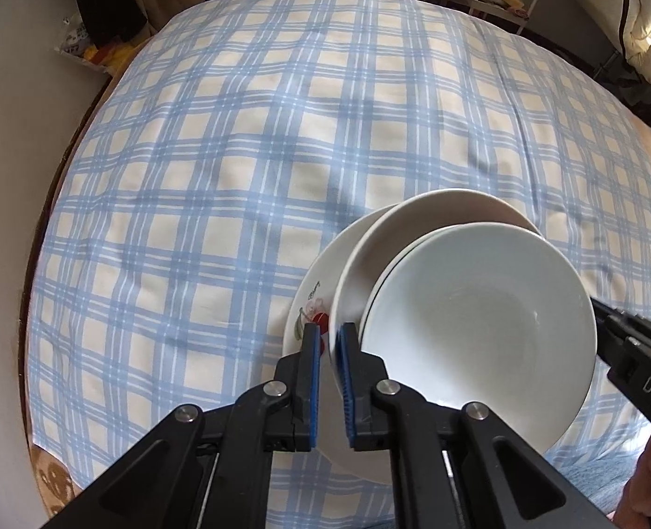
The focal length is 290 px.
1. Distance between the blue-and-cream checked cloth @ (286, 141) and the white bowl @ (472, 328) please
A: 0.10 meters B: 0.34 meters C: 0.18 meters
C
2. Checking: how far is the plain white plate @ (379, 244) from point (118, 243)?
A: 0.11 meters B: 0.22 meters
B
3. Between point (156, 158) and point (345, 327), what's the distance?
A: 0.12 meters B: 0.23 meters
B
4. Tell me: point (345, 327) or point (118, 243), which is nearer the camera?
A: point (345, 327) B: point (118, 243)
A
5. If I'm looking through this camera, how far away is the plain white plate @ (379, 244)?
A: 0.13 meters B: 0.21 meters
A
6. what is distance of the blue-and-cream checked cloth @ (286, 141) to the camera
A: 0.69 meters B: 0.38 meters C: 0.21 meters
C
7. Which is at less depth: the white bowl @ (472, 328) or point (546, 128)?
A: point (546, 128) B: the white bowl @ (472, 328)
B
